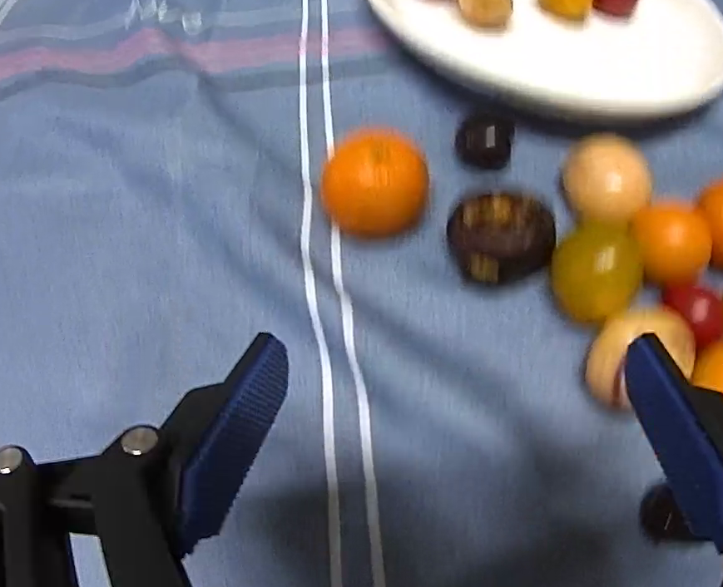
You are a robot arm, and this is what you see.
[request] What's the distance to the white plate seen at (621, 73) from the camera position, in mm? Number only.
[reply] 268
[request] Determine whether the mandarin seen at (376, 183) is positioned farther from the camera than point (515, 174). Write 1 for yes and 0 for no.
[reply] 0
[request] Find the distance between point (577, 112) and the camera. Answer in mm. Number only.
[reply] 228
[request] distance camera point (415, 387)
Answer in mm. Number only.
[reply] 189
[request] How much extra depth does point (90, 219) have over point (41, 396), in mm? Number only.
[reply] 41
[request] Find the depth of the dark brown fruit seen at (502, 237). Answer in mm. Number only.
[reply] 196
